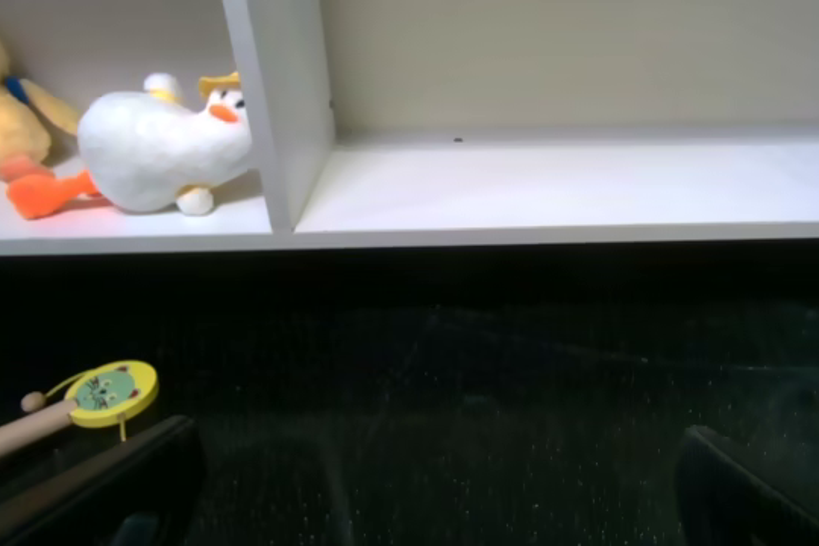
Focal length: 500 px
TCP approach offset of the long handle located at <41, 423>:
0.129 meters
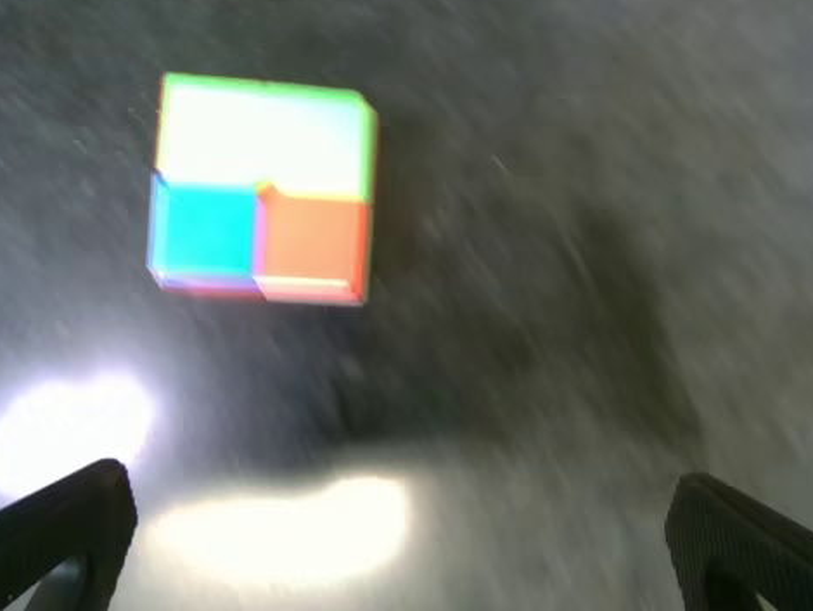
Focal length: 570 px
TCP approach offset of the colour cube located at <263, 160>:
0.065 meters
